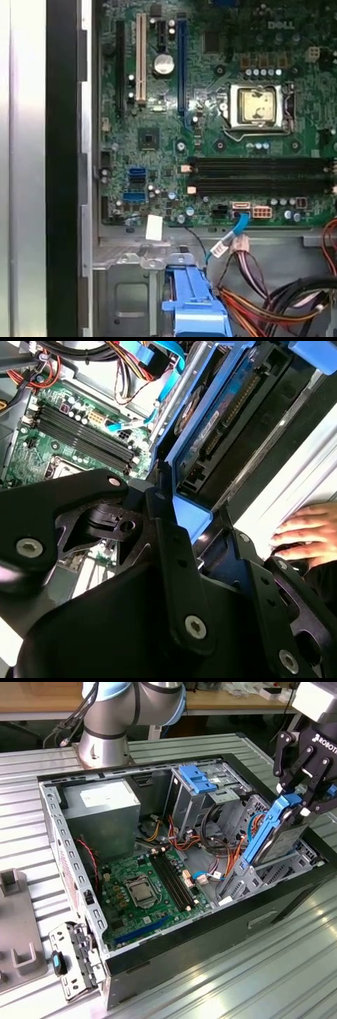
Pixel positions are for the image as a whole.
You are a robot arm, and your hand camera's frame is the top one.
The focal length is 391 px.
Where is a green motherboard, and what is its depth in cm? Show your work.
Location: (229, 114)
Edges: (222, 8), (222, 225)
Apparent size = 225 - 8 = 217 px
True size: about 21.8 cm
Depth = focal length * true size / apparent size = 391 * 21.8 / 217 = 39.3 cm
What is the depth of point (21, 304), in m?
0.41
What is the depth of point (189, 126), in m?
0.39
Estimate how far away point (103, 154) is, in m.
0.39
